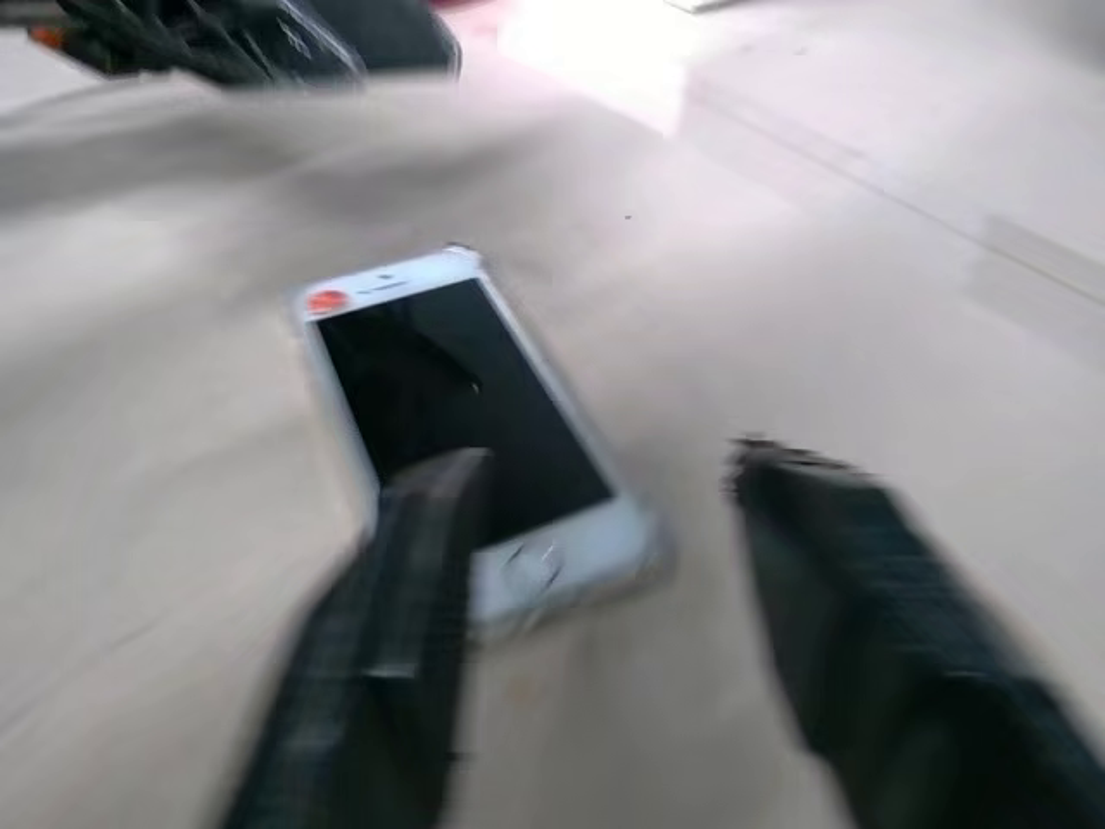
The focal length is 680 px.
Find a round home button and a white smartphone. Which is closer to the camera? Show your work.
Round home button: at (536, 565), depth ≈ 14.3 cm
White smartphone: at (435, 306), depth ≈ 19.6 cm
Depths: 14.3 < 19.6
Closer to the camera: round home button
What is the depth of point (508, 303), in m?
0.208
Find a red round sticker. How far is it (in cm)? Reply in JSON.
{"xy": [328, 301], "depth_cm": 19.7}
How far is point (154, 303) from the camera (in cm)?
20.4
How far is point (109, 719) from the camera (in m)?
0.126
